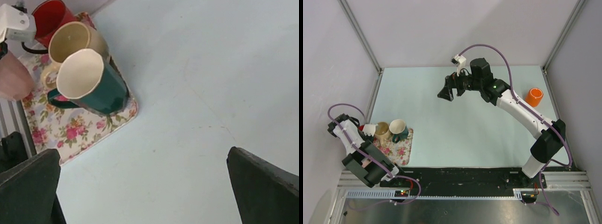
* **gripper lateral delta to the floral tray at x=71, y=136:** Left: 13.6 centimetres.
* **fingertip plane to the floral tray at x=71, y=136:** 23.8 centimetres.
